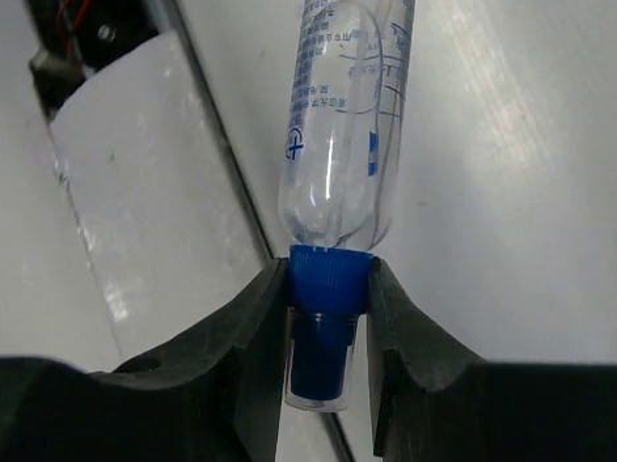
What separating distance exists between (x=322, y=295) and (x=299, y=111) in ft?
0.154

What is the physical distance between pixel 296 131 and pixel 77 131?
0.361m

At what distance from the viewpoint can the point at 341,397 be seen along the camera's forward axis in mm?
129

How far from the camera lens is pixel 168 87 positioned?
0.399 m

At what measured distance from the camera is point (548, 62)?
0.980 ft

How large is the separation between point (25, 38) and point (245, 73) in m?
0.224

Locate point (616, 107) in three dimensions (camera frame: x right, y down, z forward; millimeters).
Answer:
(182, -72, 285)

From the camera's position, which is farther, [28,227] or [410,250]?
[28,227]

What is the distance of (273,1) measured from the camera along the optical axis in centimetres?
36.9

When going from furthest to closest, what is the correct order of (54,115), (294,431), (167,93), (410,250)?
(54,115)
(167,93)
(294,431)
(410,250)

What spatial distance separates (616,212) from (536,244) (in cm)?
4.9

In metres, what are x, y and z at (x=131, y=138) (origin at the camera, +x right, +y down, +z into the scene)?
(-0.139, -0.074, 0.413)

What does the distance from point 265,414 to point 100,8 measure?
417mm

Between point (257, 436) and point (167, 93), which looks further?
point (167, 93)

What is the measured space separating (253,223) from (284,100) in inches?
3.61

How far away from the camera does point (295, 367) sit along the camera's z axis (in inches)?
5.07

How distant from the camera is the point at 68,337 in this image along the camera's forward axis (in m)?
0.446

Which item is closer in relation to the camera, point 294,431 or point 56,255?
point 294,431

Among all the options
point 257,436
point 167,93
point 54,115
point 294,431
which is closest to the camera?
point 257,436

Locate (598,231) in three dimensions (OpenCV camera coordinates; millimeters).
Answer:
(171, 0, 291)

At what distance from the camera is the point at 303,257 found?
129mm

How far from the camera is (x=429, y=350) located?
81 mm

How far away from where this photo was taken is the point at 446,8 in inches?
12.65
